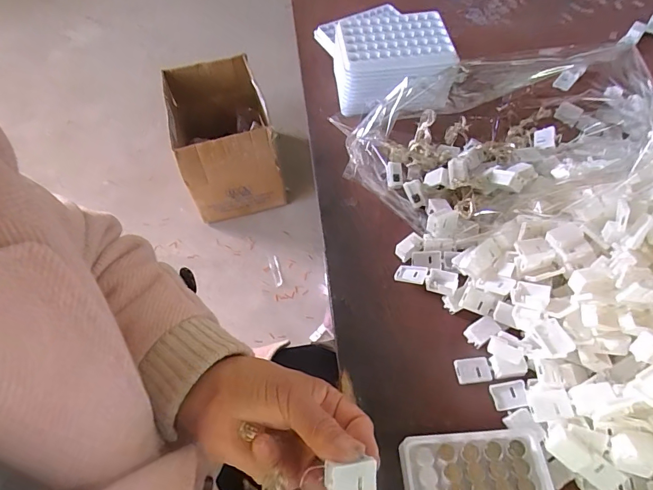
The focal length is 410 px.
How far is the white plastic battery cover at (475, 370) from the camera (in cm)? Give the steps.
Opposite edges: (455, 373), (491, 368)
True span ≈ 3.0 cm
Apparent span = sqrt((491 - 455)^2 + (373 - 368)^2) = 36 px
Depth = focal length * true span / apparent span = 410 * 3.0 / 36 = 34.2 cm
